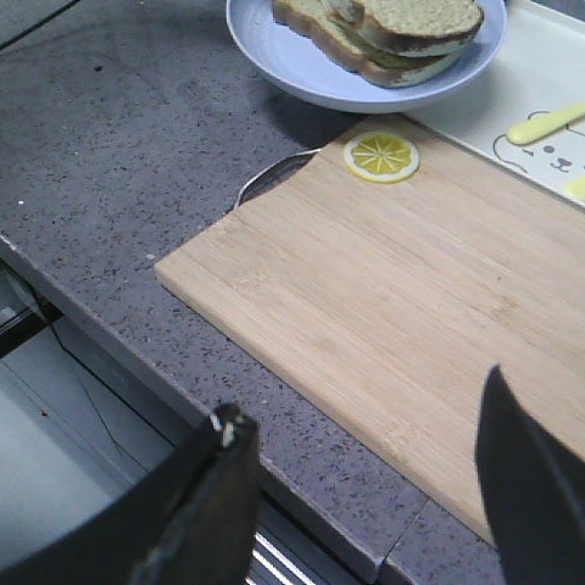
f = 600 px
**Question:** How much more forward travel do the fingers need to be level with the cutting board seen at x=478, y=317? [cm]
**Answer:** 24.0 centimetres

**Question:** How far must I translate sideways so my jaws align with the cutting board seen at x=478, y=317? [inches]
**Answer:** Right 2.9 inches

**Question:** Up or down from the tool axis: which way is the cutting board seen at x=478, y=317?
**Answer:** Down

